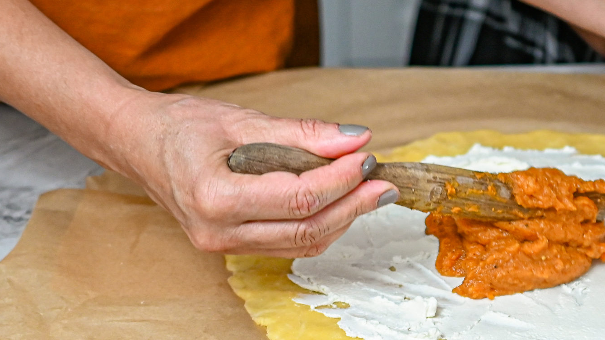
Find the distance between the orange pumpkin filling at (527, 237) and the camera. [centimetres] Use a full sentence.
The z-distance from the camera to the orange pumpkin filling at (527, 237) is 85.3 centimetres.
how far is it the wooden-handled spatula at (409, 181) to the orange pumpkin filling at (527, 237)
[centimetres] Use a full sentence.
From the wooden-handled spatula at (409, 181) to the orange pumpkin filling at (527, 237) it is 8.9 centimetres.
